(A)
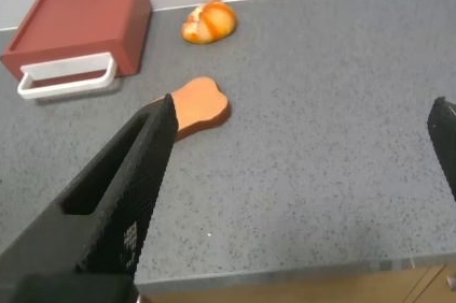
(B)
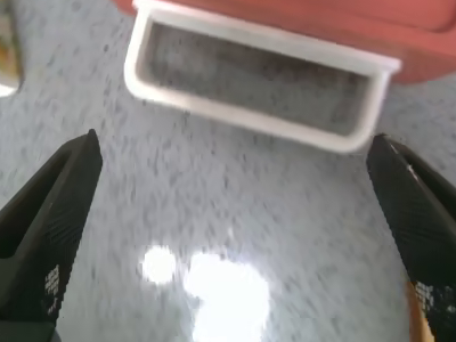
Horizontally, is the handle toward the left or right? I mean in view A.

left

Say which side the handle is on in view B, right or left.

right

